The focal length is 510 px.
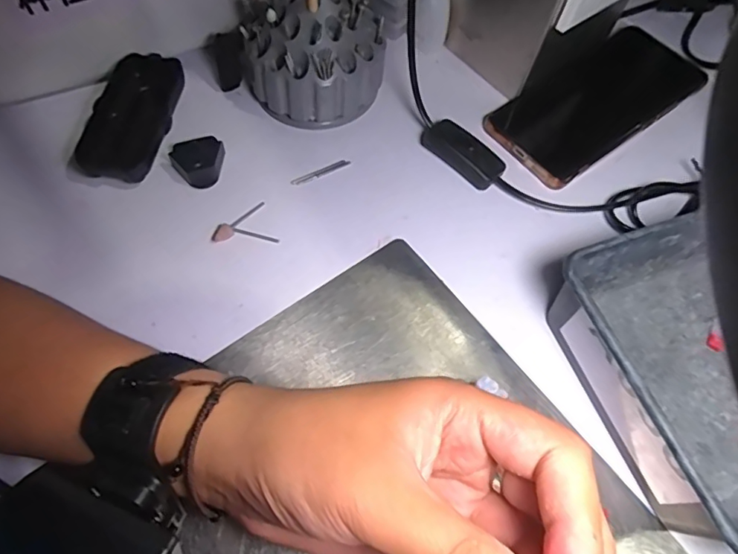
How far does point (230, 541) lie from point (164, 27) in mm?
360

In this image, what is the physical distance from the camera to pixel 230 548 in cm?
26.0

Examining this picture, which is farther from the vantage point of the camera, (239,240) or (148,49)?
(148,49)

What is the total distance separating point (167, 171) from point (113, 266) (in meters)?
0.081

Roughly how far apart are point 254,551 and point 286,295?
0.147m

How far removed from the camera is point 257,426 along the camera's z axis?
192mm

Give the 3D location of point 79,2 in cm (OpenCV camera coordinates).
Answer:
(-19.8, -18.7, 33.2)

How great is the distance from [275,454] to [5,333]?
0.151 metres

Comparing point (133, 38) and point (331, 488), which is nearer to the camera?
point (331, 488)

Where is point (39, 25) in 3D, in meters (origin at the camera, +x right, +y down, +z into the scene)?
(-0.228, -0.174, 0.333)

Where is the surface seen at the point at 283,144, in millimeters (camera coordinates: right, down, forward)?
(-65, -101, 383)

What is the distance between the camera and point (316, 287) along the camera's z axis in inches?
13.16

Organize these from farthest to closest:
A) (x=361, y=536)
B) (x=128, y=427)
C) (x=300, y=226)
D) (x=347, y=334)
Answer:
(x=300, y=226), (x=347, y=334), (x=128, y=427), (x=361, y=536)

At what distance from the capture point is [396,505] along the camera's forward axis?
167mm

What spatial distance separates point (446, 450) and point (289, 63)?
0.276m

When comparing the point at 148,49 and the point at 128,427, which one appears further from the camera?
the point at 148,49

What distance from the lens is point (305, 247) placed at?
1.137 ft

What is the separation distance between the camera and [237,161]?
1.221 feet

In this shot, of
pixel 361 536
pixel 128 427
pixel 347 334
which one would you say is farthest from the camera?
pixel 347 334

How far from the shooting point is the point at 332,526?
17.1 cm

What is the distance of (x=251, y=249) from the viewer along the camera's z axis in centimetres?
34.3

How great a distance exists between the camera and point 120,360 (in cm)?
22.6

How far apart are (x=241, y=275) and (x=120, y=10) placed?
0.699 ft
